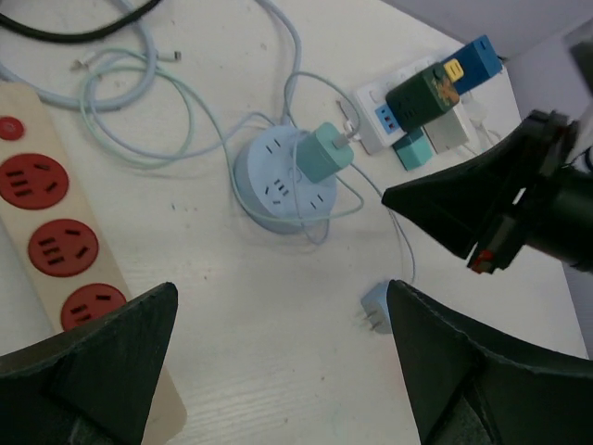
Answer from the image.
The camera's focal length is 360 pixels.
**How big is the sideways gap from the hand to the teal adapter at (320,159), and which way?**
right: 2.5 centimetres

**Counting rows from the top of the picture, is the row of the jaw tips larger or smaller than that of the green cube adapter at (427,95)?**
larger

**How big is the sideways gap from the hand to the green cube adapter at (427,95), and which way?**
right: 15.2 centimetres

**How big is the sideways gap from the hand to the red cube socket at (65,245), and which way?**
left: 13.6 centimetres

